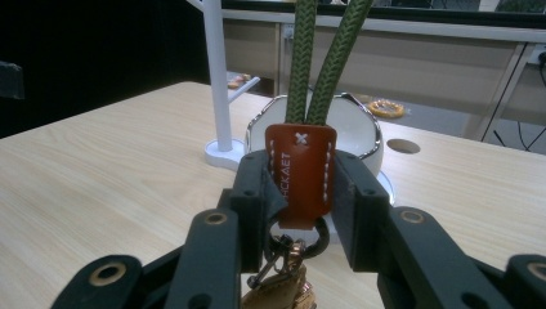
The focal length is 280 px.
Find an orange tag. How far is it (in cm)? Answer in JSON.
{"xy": [300, 144], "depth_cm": 7.6}
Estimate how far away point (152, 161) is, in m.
0.385
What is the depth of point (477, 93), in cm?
138.9
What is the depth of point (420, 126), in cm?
207.1
